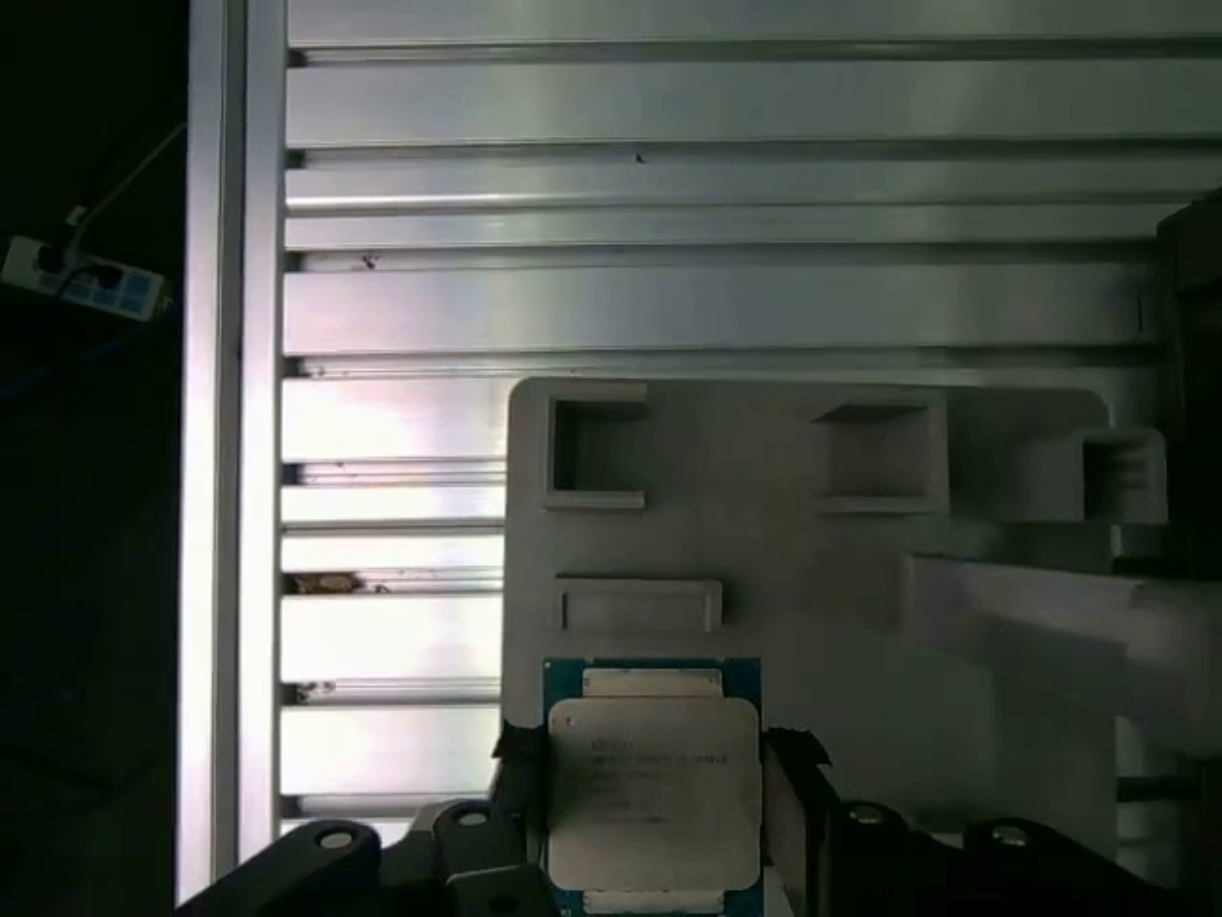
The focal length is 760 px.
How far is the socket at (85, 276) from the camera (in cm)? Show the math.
Real size ≈ 7.2 cm
Endpoints: (78, 304), (91, 256)
Apparent size = sqrt((91 - 78)^2 + (304 - 256)^2) = 50 px
Distance = focal length * real size / apparent size = 760 * 7.2 / 50 = 109.4 cm
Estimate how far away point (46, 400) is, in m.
1.09
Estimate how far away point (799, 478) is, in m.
0.27
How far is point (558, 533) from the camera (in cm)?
26.9
